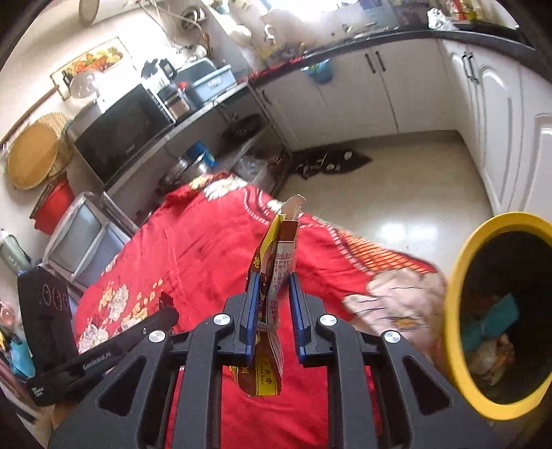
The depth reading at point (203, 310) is 10.3 in.
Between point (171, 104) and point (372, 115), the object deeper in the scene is point (372, 115).
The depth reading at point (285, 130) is 58.1 in.
